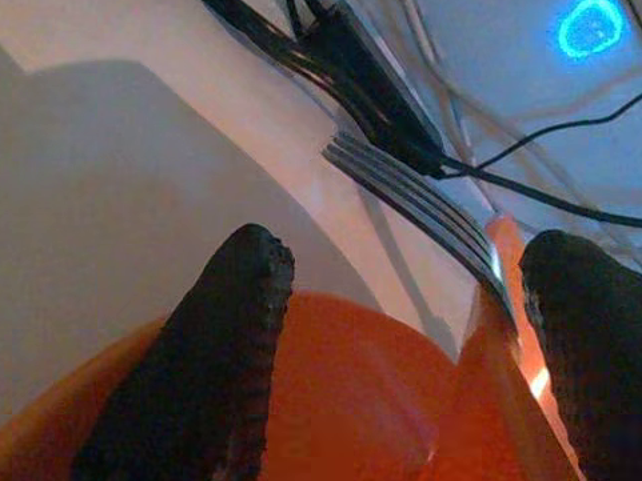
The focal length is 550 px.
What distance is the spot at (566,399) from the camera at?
Looks like 7.7 cm.
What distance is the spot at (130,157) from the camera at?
Looks like 13.8 cm.
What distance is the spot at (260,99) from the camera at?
Looks like 23.2 cm.
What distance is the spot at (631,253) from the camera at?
Looks like 42.7 cm.
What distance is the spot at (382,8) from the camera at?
Looks like 38.9 cm.
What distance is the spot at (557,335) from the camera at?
Looks like 8.0 cm.
